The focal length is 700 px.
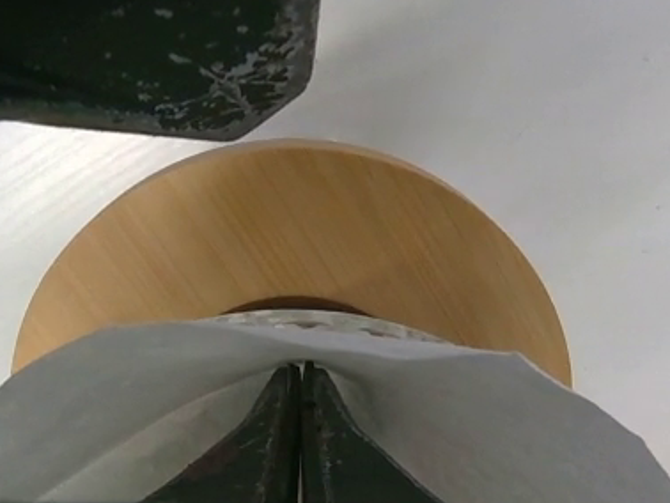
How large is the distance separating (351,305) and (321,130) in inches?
5.90

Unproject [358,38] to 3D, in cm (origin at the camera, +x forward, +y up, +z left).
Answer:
(25.7, 7.8, -0.9)

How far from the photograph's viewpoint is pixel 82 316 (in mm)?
130

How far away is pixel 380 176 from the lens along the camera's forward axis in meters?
0.12

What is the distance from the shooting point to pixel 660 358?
30.8cm

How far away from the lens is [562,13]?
0.26 metres

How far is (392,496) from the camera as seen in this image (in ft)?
0.24

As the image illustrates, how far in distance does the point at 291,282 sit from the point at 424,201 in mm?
28

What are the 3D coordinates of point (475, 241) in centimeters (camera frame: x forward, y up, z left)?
(12.6, 0.2, -2.5)

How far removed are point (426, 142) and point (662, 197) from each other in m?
0.10

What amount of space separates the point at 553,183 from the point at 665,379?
10.9 centimetres

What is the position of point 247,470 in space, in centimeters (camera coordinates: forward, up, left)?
(8.1, -2.6, 1.0)

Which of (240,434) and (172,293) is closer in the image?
(240,434)

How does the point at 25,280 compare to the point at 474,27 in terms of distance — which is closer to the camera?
the point at 474,27

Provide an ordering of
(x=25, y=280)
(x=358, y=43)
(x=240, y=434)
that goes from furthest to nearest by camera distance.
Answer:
(x=25, y=280) → (x=358, y=43) → (x=240, y=434)

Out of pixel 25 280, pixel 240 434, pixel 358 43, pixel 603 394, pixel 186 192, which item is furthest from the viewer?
pixel 603 394

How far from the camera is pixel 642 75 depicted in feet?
0.87

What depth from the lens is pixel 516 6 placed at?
0.26 meters

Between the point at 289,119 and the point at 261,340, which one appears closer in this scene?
the point at 261,340

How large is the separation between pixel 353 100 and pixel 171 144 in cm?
7.2

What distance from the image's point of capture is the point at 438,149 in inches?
10.71

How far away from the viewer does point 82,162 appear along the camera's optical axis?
0.27 meters

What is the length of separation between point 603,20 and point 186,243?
201mm
